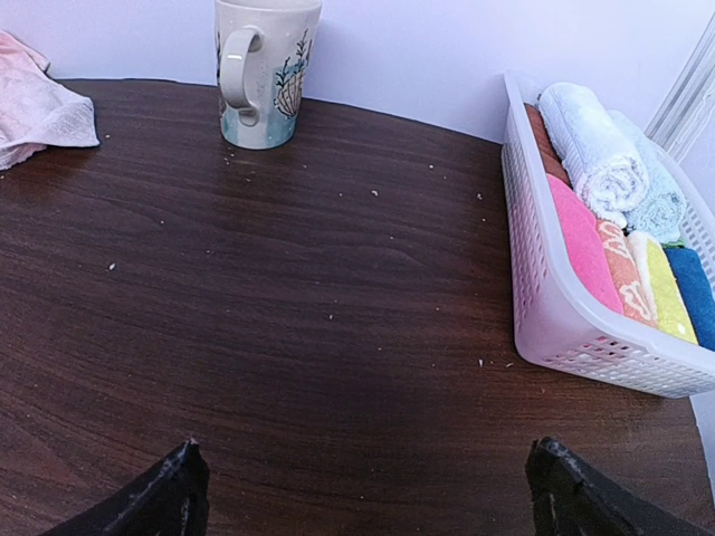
<question>How far would I have to move to get from the point at 516,369 to the point at 256,474 in a straight line (cm)?</question>
<answer>18.5</answer>
<question>How far is it from the point at 648,29 over to the point at 263,155 (cm)?</question>
<answer>47.1</answer>
<question>How far is the point at 457,20 from where the picture was taken (cm)?</question>
<answer>34.2</answer>
<question>Depth of the point at 263,155 from the viewer (cm)?</question>
<answer>33.5</answer>
<question>Find the depth of the point at 242,50. [cm]</question>
<answer>22.3</answer>
<question>At what distance from the camera does the point at 76,159 appear (cm)?</question>
<answer>28.3</answer>
<question>What depth would a depth sensor at the camera report for the point at 516,369 (cm)?</question>
<answer>24.8</answer>
